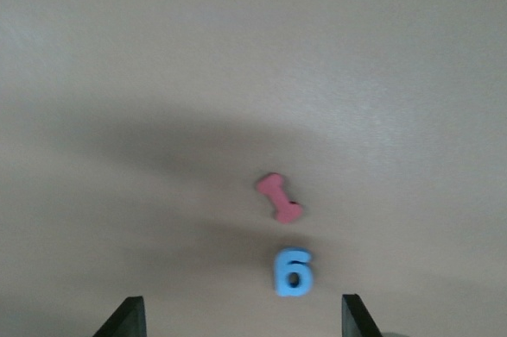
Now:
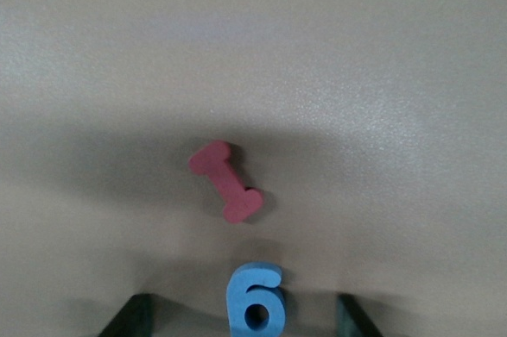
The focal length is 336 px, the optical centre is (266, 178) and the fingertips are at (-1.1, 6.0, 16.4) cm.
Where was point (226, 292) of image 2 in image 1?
[273, 264]
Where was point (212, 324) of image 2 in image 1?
[262, 280]
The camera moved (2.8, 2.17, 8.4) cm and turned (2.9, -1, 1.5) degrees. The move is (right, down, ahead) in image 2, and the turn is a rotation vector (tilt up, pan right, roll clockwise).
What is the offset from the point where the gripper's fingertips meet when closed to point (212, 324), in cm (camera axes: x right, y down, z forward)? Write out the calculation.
Same point in image 1: (262, 280)
Lens distortion: small
Without the rotation = (262, 280) rotated by (-2.9, 1, -1.5) degrees = (271, 299)
Disparity in x = 271 - 212 = 59 px
Pixels from centre = 271 - 266 = 5 px
Depth = (focal length * move right - pixels from centre * move ahead) / disparity = (336 * 2.8 - 5 * 8.4) / 59 = (940.8 - 42) / 59 = 898.8 / 59 = 15.2 cm
Right of the camera = (x - centre x) * depth / focal length = (212 - 266) * 15.2 / 336 = -2.4 cm
Down from the camera = (y - centre y) * depth / focal length = (324 - 178) * 15.2 / 336 = 6.6 cm
From the fingertips = (right, down, depth) - fingertips = (-2.4, 6.6, 15.2) - (-1.1, 6.0, 16.4) = (-1.3, 0.6, -1.2) cm
Is that point where the fingertips would close? yes
